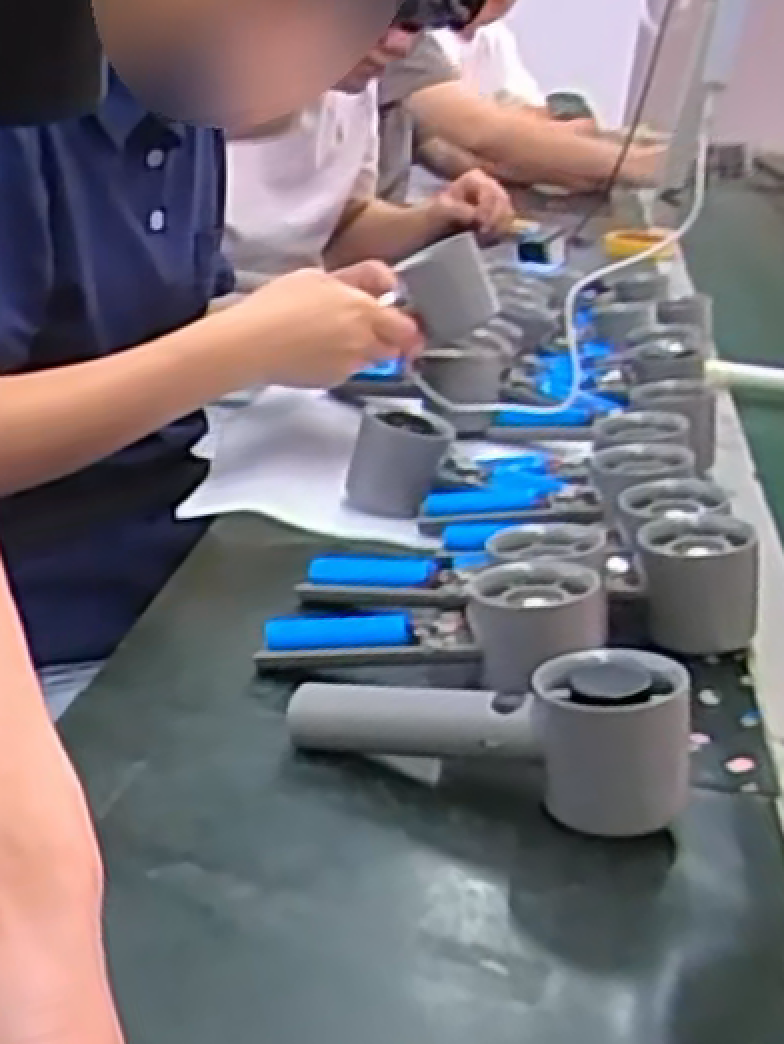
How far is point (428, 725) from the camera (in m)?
0.564
